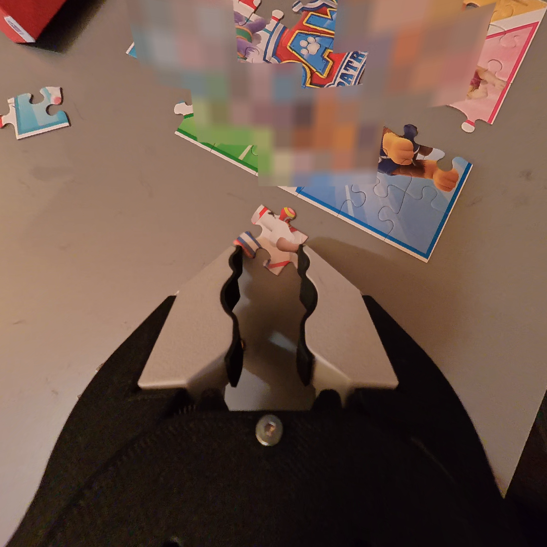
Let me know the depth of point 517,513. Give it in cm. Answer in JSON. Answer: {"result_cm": 13.7}
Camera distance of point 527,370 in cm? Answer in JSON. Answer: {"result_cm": 14.4}
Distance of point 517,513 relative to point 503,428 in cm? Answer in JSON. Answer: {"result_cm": 5.0}
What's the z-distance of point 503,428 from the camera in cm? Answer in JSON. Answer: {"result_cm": 14.0}
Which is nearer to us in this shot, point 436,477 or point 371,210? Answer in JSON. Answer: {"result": "point 436,477"}
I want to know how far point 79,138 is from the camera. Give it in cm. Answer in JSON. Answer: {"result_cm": 16.4}
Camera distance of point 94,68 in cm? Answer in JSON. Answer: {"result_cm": 17.1}
